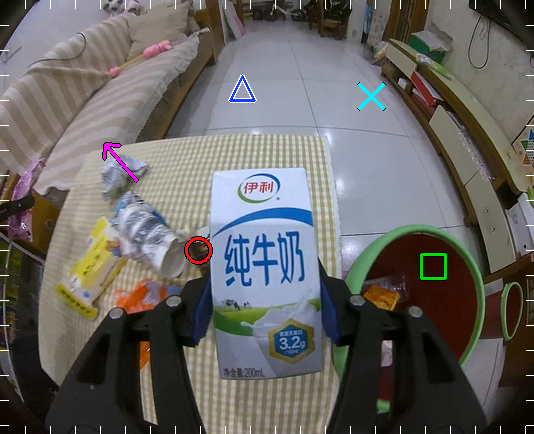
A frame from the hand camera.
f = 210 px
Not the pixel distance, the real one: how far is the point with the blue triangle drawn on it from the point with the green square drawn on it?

140.6 cm

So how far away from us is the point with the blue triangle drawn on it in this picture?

121.5 cm

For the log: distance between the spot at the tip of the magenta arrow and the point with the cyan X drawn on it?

155.3 cm

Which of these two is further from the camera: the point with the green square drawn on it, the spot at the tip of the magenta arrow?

the spot at the tip of the magenta arrow

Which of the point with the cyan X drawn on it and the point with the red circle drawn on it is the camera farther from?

the point with the cyan X drawn on it

